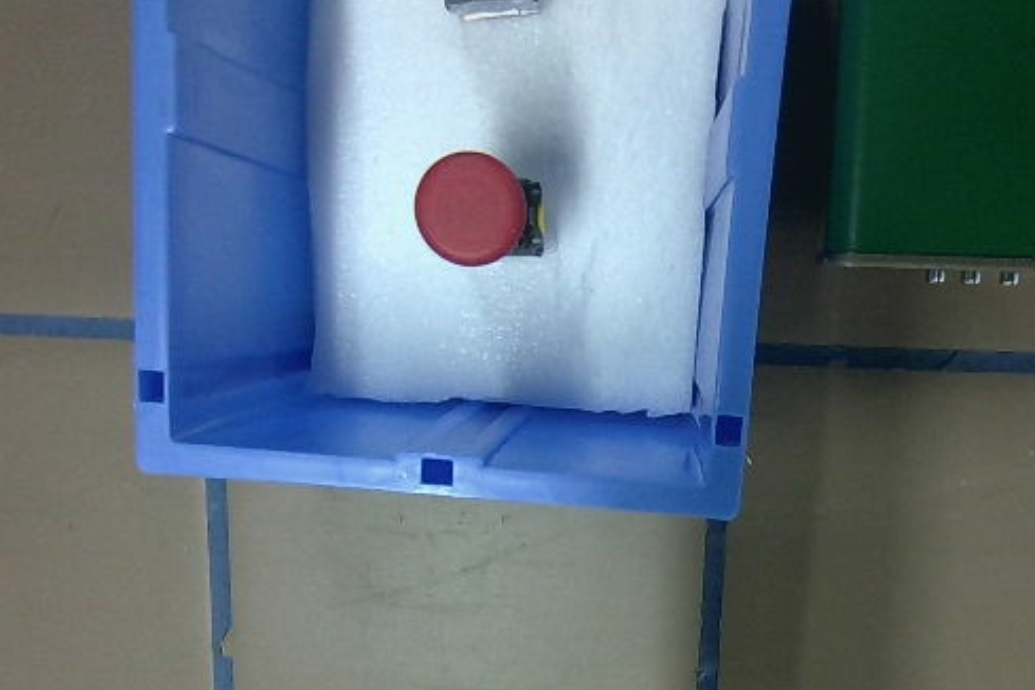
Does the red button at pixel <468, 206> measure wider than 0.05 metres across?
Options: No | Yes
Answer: No
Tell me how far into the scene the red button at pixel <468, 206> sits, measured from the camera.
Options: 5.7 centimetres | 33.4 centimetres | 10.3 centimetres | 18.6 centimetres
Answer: 33.4 centimetres
